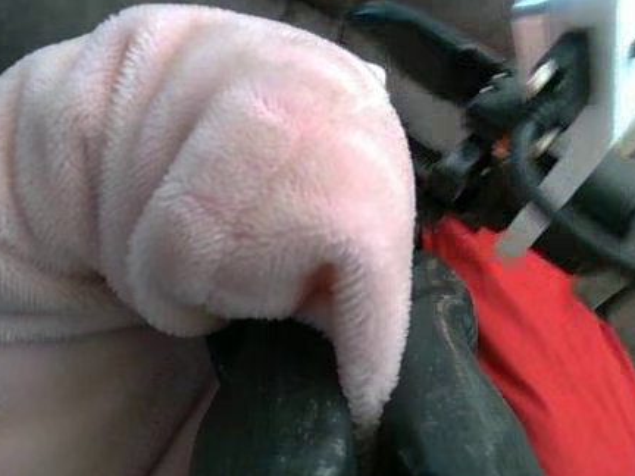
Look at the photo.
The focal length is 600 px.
### Which of point (x=90, y=394) and point (x=507, y=381) is at the front, depth-wise?
Closer: point (x=90, y=394)

### Tell me which of point (x=155, y=456) and point (x=316, y=175) is more distant from the lens.
Point (x=155, y=456) is the more distant one.

### camera to point (x=137, y=202) distance pls
Somewhere near 6.8 centimetres.

### In this picture, how far from the camera is point (x=166, y=416)?
About 9.6 centimetres.

### Let me know the depth of point (x=80, y=400).
9.2 centimetres or so.

